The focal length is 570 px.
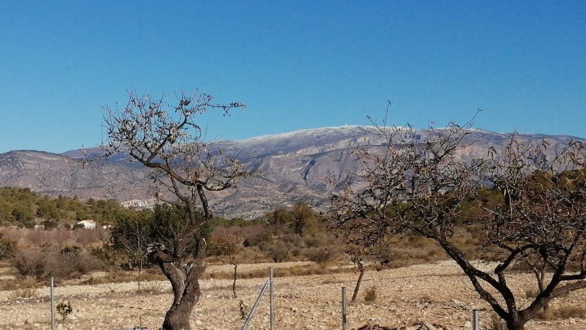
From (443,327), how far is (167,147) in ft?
23.8

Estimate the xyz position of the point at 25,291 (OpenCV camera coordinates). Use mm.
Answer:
(-10013, 4728, 21172)

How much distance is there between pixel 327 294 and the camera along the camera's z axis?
759 inches

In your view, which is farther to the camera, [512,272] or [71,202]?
[71,202]

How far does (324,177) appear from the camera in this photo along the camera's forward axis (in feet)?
24.3

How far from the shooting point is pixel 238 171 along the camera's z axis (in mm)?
12086

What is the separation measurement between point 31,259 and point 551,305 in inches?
927

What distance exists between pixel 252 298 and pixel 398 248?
2020 cm

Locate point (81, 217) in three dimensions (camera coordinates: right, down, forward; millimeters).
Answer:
(-21265, 5255, 56938)

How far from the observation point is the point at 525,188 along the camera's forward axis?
7.21m

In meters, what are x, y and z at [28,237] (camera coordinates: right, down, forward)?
(-19.75, 5.39, 42.19)

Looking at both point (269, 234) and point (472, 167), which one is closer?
point (472, 167)

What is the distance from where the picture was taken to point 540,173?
710cm

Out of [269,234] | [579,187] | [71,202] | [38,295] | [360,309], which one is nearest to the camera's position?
[579,187]

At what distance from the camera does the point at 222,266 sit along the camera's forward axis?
33.0 m

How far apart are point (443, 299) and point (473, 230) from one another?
13983 mm

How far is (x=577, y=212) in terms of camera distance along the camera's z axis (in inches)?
266

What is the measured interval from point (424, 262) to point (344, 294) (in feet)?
69.2

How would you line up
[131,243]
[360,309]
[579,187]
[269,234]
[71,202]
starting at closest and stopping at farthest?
[579,187] → [360,309] → [131,243] → [269,234] → [71,202]

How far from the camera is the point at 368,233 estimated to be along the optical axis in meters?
7.54

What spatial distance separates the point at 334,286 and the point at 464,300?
610cm

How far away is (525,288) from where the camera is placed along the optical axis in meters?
19.1

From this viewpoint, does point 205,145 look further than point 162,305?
No
